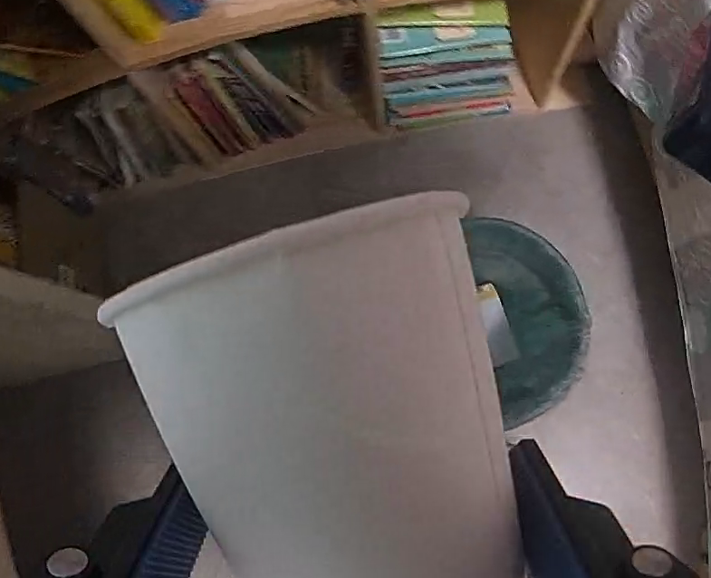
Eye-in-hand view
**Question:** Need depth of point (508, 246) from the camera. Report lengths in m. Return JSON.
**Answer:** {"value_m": 0.677}

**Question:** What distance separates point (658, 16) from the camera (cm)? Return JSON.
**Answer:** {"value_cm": 59.9}

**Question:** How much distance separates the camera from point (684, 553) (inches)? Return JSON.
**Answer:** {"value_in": 30.8}

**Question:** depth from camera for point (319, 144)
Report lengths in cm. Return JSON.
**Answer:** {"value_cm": 95.4}

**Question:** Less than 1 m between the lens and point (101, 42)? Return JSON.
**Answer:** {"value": true}

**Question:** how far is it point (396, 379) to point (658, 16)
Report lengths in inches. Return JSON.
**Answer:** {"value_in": 29.9}

